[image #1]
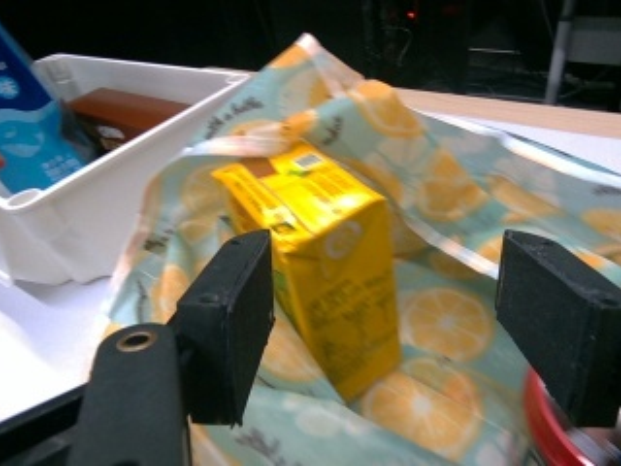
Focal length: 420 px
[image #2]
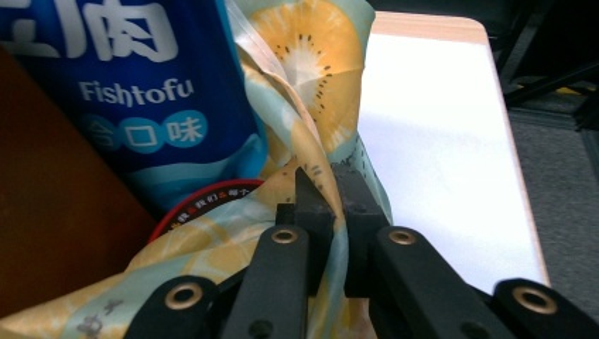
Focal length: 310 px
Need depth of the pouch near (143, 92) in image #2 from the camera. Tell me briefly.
Roughly 9.6 cm.
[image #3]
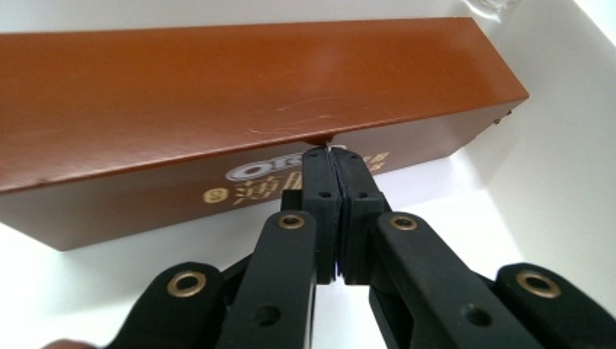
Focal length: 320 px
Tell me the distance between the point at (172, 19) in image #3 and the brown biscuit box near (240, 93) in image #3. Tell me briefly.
Somewhere around 5.6 cm.
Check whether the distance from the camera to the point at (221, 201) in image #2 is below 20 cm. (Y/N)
Y
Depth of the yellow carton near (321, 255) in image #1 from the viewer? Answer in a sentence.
It's about 13.9 cm away.
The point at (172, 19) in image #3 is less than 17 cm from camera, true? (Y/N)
Y
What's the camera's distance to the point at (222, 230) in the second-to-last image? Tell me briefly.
Approximately 9.0 cm.
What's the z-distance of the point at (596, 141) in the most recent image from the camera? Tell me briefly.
Estimated at 12.4 cm.
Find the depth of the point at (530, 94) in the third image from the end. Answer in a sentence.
That's 176.6 cm.
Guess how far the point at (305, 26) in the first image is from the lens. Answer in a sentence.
The camera is 154.8 cm from the point at (305, 26) in the first image.
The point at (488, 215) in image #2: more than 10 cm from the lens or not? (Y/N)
Y
